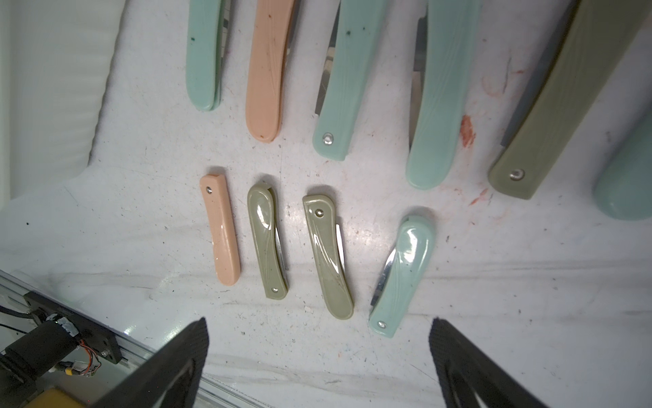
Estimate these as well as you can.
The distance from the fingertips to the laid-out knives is 7.1cm.
